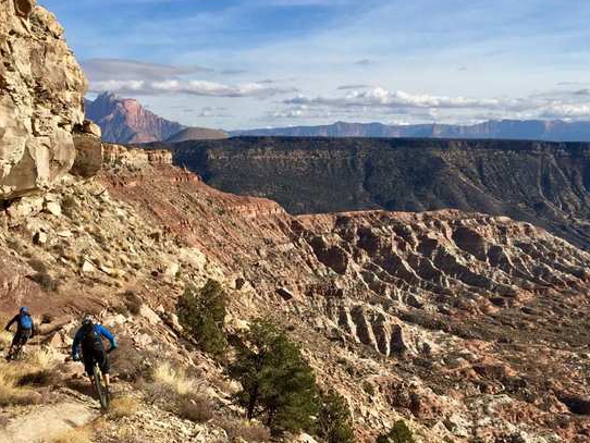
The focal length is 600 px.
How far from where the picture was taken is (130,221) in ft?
126

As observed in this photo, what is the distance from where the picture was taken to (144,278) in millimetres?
28263

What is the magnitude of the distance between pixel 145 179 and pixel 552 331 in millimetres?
55714

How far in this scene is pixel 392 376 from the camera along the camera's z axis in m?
44.8

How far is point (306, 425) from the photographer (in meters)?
18.6

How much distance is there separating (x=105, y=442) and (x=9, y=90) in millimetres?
6621

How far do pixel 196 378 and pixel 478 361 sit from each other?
48.7m

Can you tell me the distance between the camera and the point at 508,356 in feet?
211

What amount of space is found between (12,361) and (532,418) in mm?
44114

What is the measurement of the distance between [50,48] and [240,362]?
1081 cm

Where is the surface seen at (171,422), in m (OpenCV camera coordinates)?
(-2.27, 3.70, 10.74)

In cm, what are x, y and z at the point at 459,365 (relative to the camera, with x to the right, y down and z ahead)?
(1586, 1387, 5759)

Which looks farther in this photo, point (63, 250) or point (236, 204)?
point (236, 204)

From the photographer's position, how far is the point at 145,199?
55.4 meters

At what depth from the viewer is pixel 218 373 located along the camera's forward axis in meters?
20.9

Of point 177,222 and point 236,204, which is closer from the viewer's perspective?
point 177,222

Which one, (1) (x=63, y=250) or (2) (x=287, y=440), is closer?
(2) (x=287, y=440)

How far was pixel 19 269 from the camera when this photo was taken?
61.1 ft

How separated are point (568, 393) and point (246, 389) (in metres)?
46.3

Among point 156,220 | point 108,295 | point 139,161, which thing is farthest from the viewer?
point 139,161

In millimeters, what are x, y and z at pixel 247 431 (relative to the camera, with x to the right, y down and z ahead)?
(-1014, 4488, 12539)

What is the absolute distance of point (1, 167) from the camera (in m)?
11.1

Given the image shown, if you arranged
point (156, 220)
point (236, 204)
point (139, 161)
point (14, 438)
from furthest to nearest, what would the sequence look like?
1. point (236, 204)
2. point (139, 161)
3. point (156, 220)
4. point (14, 438)
